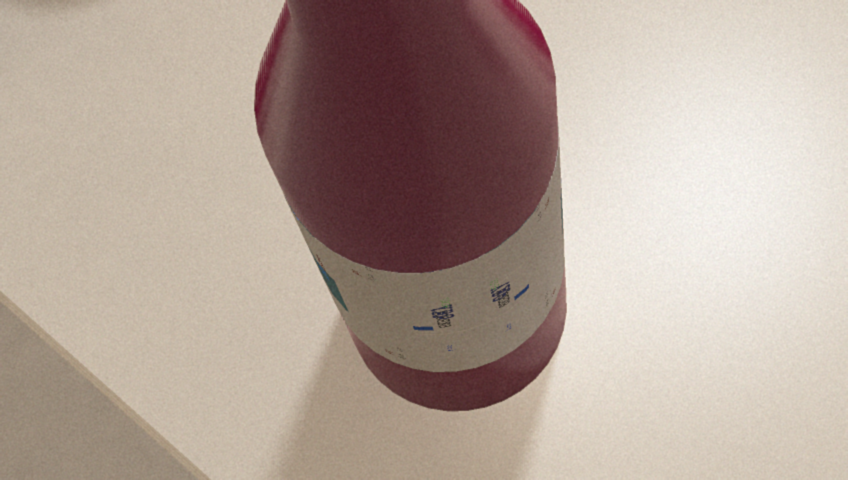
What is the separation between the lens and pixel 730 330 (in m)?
0.449

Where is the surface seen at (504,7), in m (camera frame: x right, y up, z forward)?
(0.015, 0.043, 0.308)

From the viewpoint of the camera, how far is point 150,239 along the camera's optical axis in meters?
0.474

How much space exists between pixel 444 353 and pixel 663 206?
0.321 feet

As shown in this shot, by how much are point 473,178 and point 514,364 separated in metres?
0.120

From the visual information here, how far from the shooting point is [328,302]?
46.3 cm

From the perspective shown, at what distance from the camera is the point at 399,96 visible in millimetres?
291

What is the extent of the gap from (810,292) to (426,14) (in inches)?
8.31

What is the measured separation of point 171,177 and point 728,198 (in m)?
0.158

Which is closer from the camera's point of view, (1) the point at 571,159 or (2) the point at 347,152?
(2) the point at 347,152

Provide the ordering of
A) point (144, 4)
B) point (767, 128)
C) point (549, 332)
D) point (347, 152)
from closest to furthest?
point (347, 152) < point (549, 332) < point (767, 128) < point (144, 4)

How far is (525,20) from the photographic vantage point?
0.321 m

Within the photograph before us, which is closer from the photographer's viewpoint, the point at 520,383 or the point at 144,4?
the point at 520,383

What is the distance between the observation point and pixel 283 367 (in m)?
0.458

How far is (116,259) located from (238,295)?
1.47 inches

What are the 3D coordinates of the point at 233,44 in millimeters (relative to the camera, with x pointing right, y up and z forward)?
(-56, 58, 493)

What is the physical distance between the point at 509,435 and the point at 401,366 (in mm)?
46

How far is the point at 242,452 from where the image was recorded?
1.478 feet

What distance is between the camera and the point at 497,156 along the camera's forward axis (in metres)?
0.313

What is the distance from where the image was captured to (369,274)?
347 mm

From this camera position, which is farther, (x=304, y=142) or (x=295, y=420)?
(x=295, y=420)

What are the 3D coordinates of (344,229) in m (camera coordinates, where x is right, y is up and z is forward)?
(-0.015, 0.002, 0.324)

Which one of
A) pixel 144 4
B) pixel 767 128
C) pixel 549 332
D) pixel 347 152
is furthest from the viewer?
pixel 144 4
